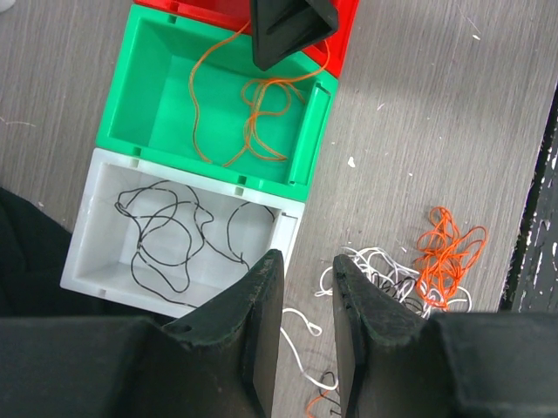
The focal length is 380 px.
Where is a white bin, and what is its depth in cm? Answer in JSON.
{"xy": [105, 270], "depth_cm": 34.0}
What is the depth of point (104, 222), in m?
0.328
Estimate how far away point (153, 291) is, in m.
0.326
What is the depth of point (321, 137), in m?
0.357
